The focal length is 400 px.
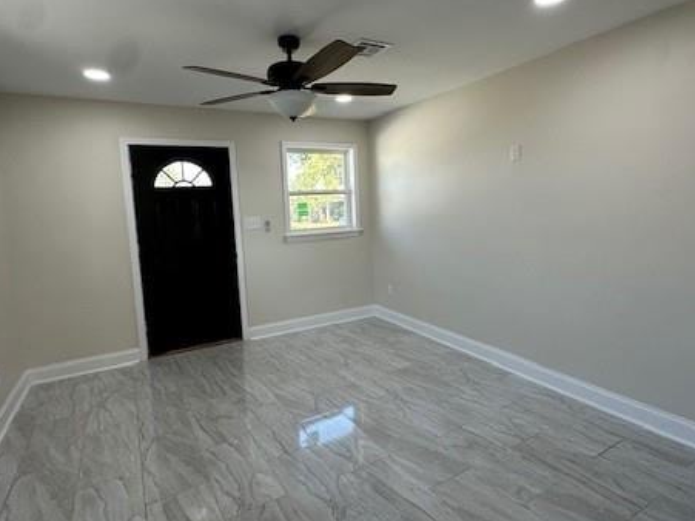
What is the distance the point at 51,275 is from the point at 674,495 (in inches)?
175

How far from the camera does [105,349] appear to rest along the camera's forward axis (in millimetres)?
3719

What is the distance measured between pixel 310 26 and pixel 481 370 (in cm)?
288

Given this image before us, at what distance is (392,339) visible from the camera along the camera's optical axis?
4236 mm

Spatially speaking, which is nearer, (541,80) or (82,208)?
(541,80)

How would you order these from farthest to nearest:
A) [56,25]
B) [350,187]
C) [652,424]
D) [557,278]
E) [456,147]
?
[350,187], [456,147], [557,278], [652,424], [56,25]

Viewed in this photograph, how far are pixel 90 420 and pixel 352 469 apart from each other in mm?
1914

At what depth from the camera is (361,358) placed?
12.4 feet

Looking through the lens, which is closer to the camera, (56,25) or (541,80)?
(56,25)

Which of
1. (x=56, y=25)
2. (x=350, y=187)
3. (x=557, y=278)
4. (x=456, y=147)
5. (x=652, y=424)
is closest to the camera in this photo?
(x=56, y=25)

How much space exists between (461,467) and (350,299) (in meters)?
2.85

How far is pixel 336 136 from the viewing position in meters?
4.60

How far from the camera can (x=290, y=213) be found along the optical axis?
4483mm

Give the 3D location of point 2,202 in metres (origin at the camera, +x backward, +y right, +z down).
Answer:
(-3.15, -2.77, -0.47)

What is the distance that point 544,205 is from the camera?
9.87ft

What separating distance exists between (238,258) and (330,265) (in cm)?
110

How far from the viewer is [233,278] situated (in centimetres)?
425

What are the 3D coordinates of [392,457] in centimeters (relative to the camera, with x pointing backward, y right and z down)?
(-235, 25, 110)

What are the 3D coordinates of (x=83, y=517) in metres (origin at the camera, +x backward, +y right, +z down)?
(-1.95, -1.25, 1.21)

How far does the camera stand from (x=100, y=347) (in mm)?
3696

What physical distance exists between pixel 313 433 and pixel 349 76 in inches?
103

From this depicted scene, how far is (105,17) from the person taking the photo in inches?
77.0

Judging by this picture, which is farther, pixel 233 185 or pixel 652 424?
pixel 233 185
